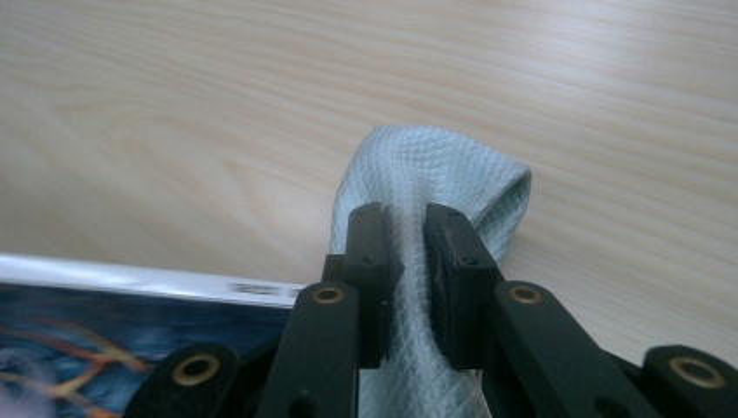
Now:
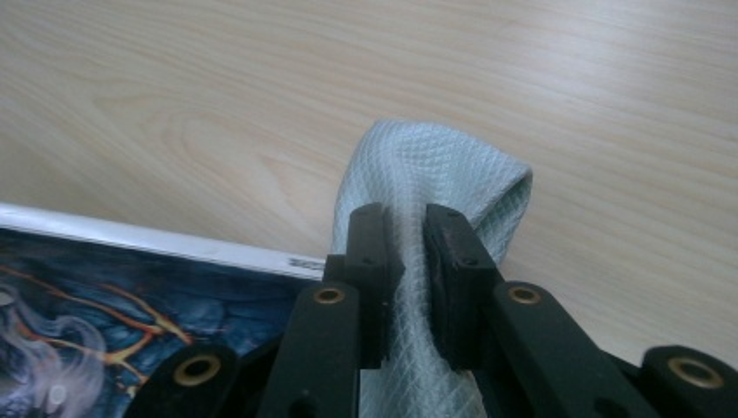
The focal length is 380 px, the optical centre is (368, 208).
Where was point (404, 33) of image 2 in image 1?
[378, 23]
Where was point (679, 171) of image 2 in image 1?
[678, 160]
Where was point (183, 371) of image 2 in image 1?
on the gripper
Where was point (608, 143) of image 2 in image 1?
[598, 132]
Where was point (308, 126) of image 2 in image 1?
[275, 126]
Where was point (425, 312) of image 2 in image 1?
moved
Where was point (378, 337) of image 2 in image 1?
on the gripper
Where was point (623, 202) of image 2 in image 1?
[616, 198]
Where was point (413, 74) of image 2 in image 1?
[386, 65]
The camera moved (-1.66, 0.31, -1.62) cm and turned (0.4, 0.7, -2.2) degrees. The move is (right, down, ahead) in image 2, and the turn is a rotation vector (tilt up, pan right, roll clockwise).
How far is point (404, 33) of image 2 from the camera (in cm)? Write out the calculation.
Same point in image 1: (378, 23)
Lens distortion: small
Without the rotation = (378, 23) rotated by (-0.4, -0.7, 2.2) degrees = (380, 27)
Disparity in x = 380 - 404 = -24 px
Pixels from centre = 380 - 368 = 12 px
Depth = (focal length * move right - pixels from centre * move ahead) / disparity = (380 * (-1.66) - 12 * (-1.62)) / (-24) = (-630.8 - (-19.44)) / (-24) = -611.36 / (-24) = 25.5 cm
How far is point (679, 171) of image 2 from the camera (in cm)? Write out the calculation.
Same point in image 1: (678, 160)
Lens distortion: small
Without the rotation = (678, 160) rotated by (-0.4, -0.7, 2.2) degrees = (672, 175)
Disparity in x = 672 - 679 = -7 px, too small to triangulate
Estimated depth ~ 17.1 cm
